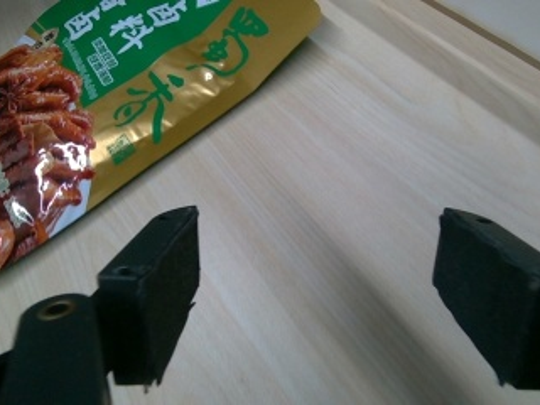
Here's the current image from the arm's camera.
please estimate depth for the surface at (93, 169)
[A] 19.7 cm [B] 10.3 cm
[A]
In this picture, how far from the camera is the surface at (412, 375)?
[A] 13.0 cm [B] 25.5 cm
[A]
Do you think the surface at (269, 17) or the surface at (307, 297) is closer to the camera?
[A] the surface at (269, 17) [B] the surface at (307, 297)
[B]
